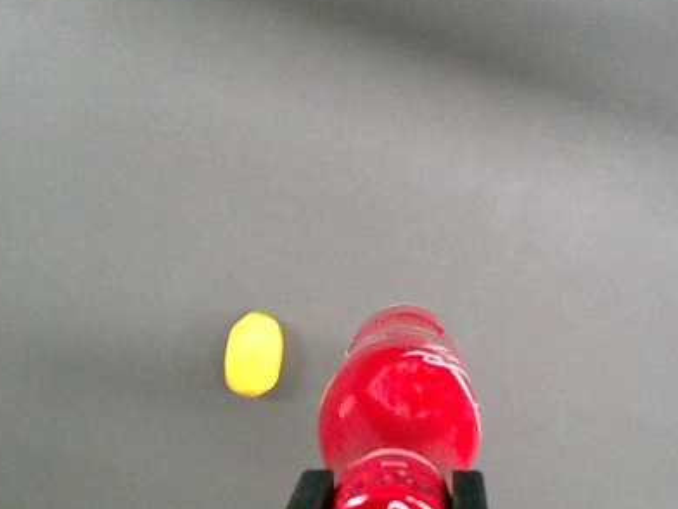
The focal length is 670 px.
I'd like the distance from the camera to the spot at pixel (97, 225). (in cm) Tell me briefly. Maybe 67.6 centimetres.
Let me check the distance from the spot at pixel (23, 485) to the spot at pixel (253, 478). (in cm) Tell me briefly. Around 22.8 centimetres.
Please report the distance between the lens and the spot at pixel (265, 0). (in cm) Tell me briefly. The spot at pixel (265, 0) sits about 65.2 centimetres away.
distance camera the spot at pixel (538, 309)
(in cm) Tell me briefly. I'd say 65.7 centimetres.
From where this photo was taken, how far away is the spot at pixel (253, 478) (cm)? Tell me briefly. The spot at pixel (253, 478) sits about 68.6 centimetres away.
Depth of the spot at pixel (66, 33) from the viewer (cm)? Tell me briefly. 66.5 centimetres.
Has the spot at pixel (23, 485) got more than 100 centimetres of space between it and the camera? (Y/N) N
